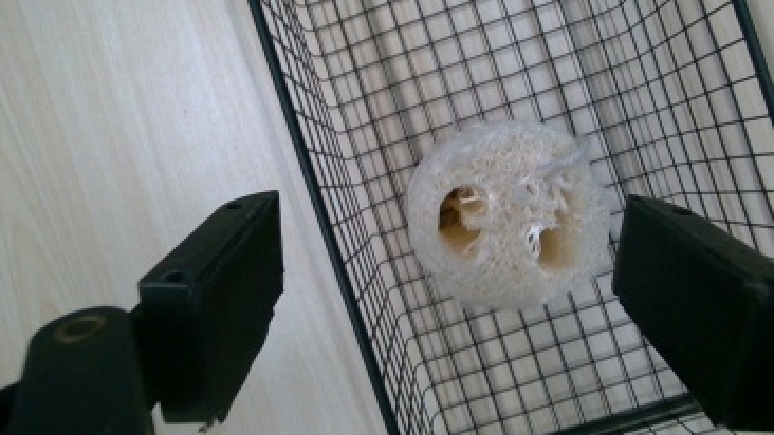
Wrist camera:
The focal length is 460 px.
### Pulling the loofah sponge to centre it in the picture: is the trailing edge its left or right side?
right

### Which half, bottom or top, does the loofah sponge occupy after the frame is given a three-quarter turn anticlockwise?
bottom

